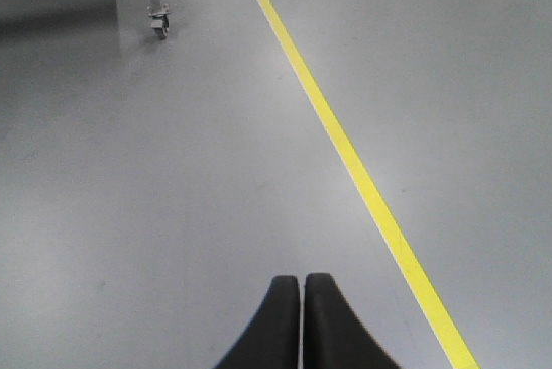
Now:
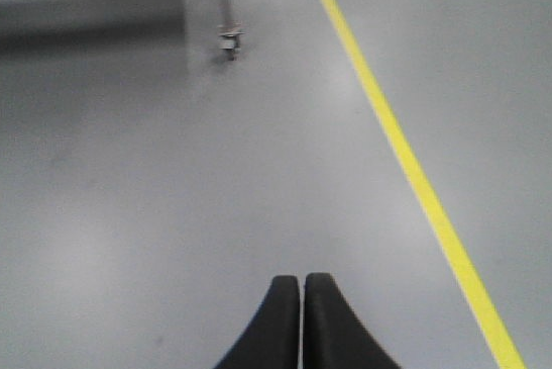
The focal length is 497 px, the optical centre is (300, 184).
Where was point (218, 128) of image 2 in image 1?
[151, 100]
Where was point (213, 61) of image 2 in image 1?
[144, 41]
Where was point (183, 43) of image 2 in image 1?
[114, 26]
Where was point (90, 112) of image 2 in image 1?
[25, 92]
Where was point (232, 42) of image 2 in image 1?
[161, 22]
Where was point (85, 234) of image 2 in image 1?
[25, 198]
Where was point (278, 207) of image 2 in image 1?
[208, 164]
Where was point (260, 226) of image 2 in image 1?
[192, 181]
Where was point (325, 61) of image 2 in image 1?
[251, 36]
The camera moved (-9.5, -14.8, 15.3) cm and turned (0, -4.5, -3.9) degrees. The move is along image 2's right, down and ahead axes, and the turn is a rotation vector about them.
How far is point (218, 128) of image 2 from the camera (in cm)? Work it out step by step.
Match in image 1: (151, 100)
Lens distortion: small
Corrected for the turn = (151, 100) rotated by (0, 4.5, 3.9) degrees = (199, 93)
Parallax in y = 93 - 128 = -35 px
Pixels from centre = 93 - 184 = -91 px
Depth = (focal length * move down - pixels from centre * move ahead) / parallax = (497 * (-14.8) - (-91) * 15.3) / (-35) = (-7355.6 - (-1392.3)) / (-35) = -5963.3 / (-35) = 170.4 cm
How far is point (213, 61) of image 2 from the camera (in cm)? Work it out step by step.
Match in image 1: (144, 41)
Lens distortion: small
Corrected for the turn = (144, 41) rotated by (0, 4.5, 3.9) degrees = (196, 35)
Parallax in y = 35 - 61 = -26 px
Pixels from centre = 35 - 184 = -149 px
Depth = (focal length * move down - pixels from centre * move ahead) / parallax = (497 * (-14.8) - (-149) * 15.3) / (-26) = (-7355.6 - (-2279.7)) / (-26) = -5075.9 / (-26) = 195.2 cm
